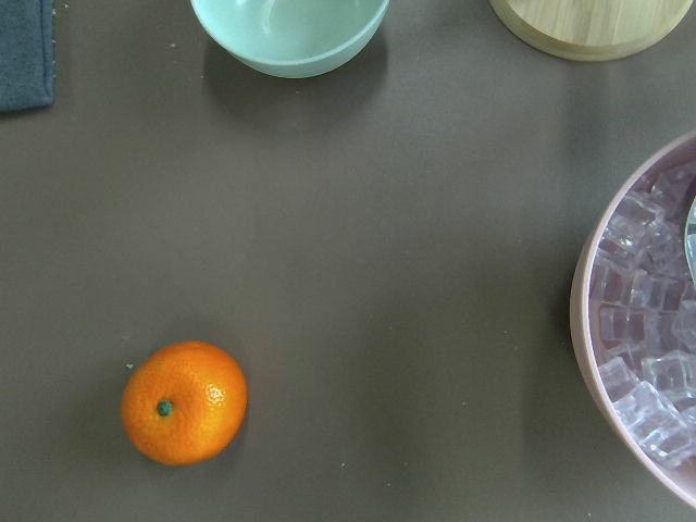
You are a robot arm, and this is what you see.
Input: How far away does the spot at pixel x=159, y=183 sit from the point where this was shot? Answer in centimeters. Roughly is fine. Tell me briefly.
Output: The depth of the spot at pixel x=159, y=183 is 37 cm.
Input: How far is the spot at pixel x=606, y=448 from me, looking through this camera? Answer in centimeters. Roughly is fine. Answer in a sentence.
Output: Measured from the camera, the spot at pixel x=606, y=448 is 31 cm away.
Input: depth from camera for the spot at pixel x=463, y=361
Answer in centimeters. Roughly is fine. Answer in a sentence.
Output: The distance between the lens and the spot at pixel x=463, y=361 is 33 cm.
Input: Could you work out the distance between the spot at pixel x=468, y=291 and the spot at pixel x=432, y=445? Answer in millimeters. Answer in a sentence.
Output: A string stretched from the spot at pixel x=468, y=291 to the spot at pixel x=432, y=445 would measure 102 mm.
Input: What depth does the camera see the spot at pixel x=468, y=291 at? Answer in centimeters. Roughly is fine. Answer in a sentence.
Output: The distance from the camera to the spot at pixel x=468, y=291 is 34 cm.
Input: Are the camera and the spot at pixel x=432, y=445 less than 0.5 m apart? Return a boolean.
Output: True
